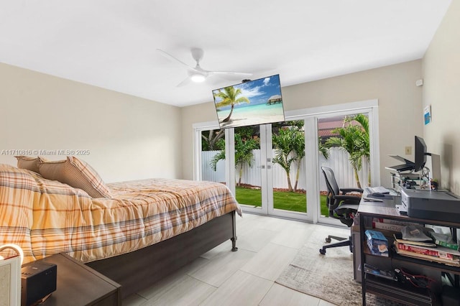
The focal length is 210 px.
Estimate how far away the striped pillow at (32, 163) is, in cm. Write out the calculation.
Endpoints: (15, 156), (43, 163)
True span ≈ 26.8 cm
Span in pixels = √((43 - 15)² + (163 - 156)²) = 29 px
Depth = focal length · true span / span in pixels = 210 · 26.8 / 29 = 194.1 cm
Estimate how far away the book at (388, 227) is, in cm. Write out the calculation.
Endpoints: (372, 224), (401, 228)
True span ≈ 24.9 cm
Span in pixels = √((401 - 372)² + (228 - 224)²) = 29 px
Depth = focal length · true span / span in pixels = 210 · 24.9 / 29 = 180.3 cm
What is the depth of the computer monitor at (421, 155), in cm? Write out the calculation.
Endpoints: (418, 136), (417, 171)
True span ≈ 32.8 cm
Span in pixels = √((418 - 417)² + (171 - 136)²) = 35 px
Depth = focal length · true span / span in pixels = 210 · 32.8 / 35 = 196.8 cm
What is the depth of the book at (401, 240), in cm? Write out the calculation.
Endpoints: (393, 238), (435, 243)
True span ≈ 30.1 cm
Span in pixels = √((435 - 393)² + (243 - 238)²) = 42 px
Depth = focal length · true span / span in pixels = 210 · 30.1 / 42 = 150.5 cm
